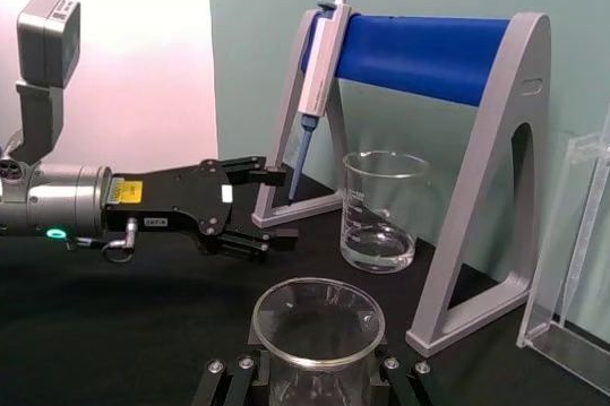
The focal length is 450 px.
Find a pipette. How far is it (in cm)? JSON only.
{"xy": [332, 24], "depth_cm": 47.0}
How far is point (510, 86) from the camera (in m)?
0.324
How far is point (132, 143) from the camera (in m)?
1.058
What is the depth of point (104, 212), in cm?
33.9
